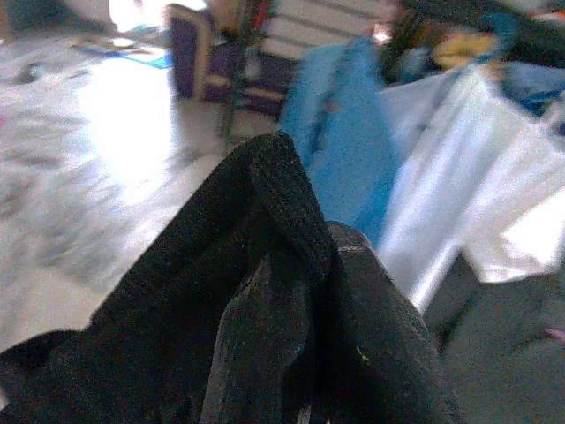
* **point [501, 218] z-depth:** 53.9 cm.
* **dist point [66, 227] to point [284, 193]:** 114.3 cm.
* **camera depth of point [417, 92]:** 56.7 cm.
